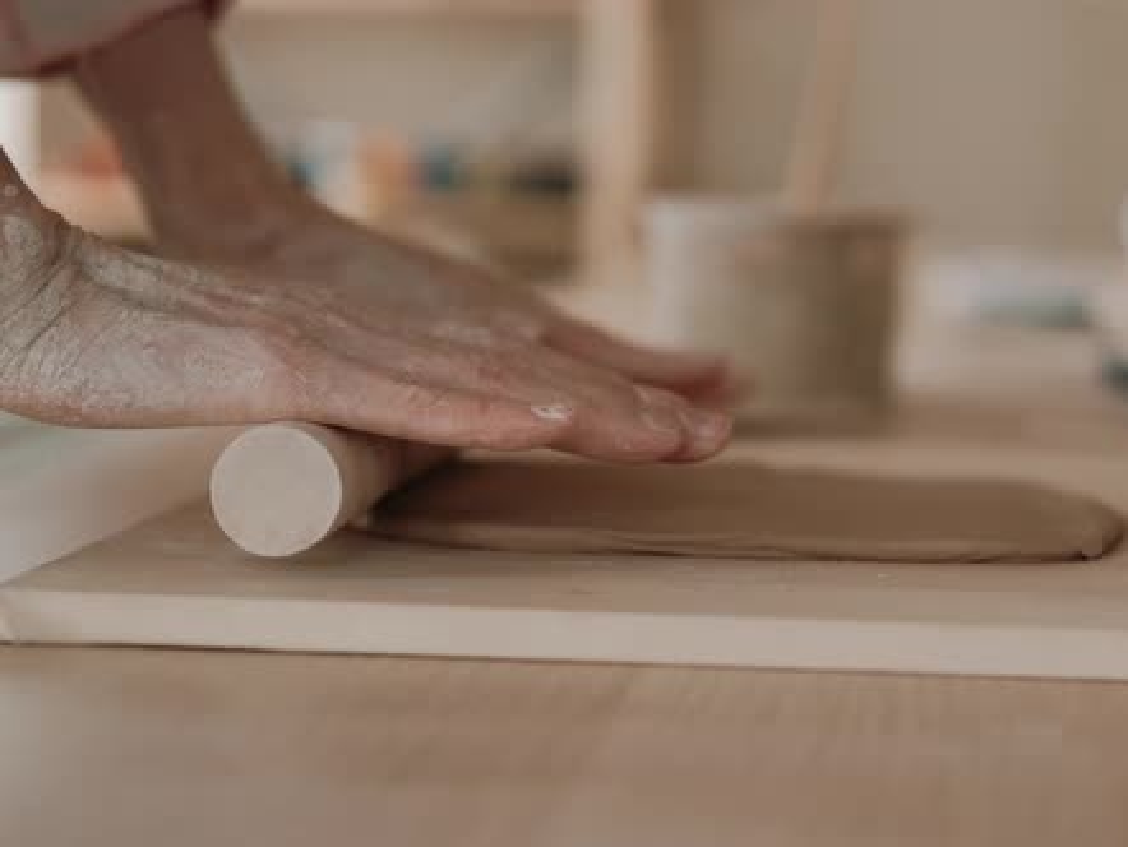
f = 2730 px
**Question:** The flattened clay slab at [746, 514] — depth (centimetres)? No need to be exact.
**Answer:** 87 centimetres

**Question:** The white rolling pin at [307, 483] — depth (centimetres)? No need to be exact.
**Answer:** 78 centimetres

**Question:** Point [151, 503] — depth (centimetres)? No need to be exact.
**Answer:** 89 centimetres

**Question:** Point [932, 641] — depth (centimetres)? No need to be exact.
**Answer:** 75 centimetres

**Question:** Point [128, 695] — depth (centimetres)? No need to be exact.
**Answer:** 74 centimetres

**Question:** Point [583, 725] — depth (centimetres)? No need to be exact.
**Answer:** 71 centimetres

